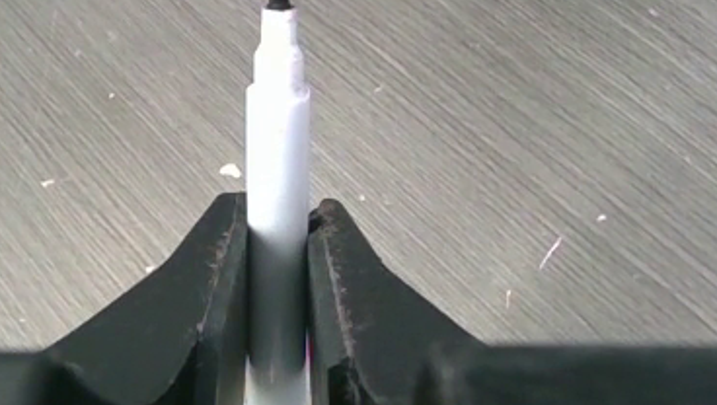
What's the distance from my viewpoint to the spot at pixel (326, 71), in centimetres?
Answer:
40.2
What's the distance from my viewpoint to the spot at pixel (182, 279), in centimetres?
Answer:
10.3
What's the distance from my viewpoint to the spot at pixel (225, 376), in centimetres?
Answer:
9.6
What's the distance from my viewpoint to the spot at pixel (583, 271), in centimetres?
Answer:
35.8
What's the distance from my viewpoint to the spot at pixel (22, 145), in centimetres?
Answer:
44.5
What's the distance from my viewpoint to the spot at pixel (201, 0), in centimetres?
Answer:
42.6
